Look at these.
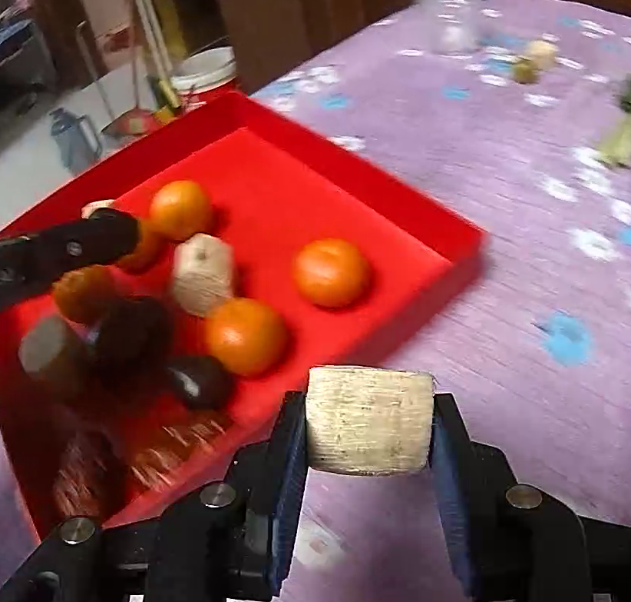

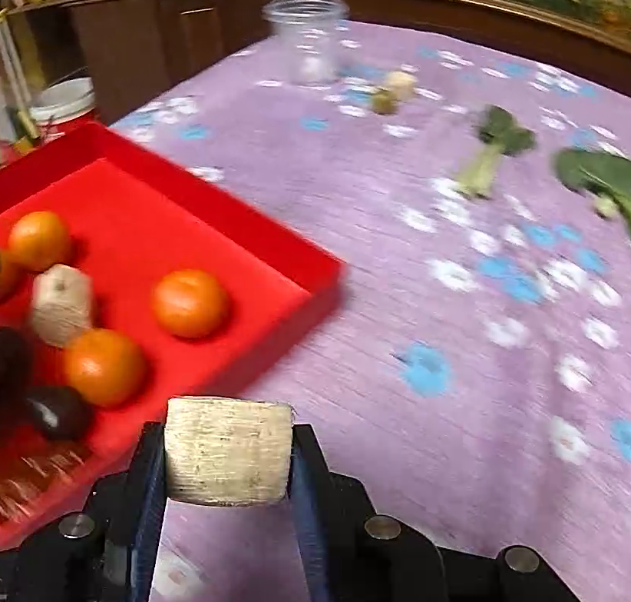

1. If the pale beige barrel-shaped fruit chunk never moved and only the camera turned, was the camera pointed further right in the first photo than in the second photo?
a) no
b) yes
a
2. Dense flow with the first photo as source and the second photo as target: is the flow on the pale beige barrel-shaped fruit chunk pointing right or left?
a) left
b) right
a
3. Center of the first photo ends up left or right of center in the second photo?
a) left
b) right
a
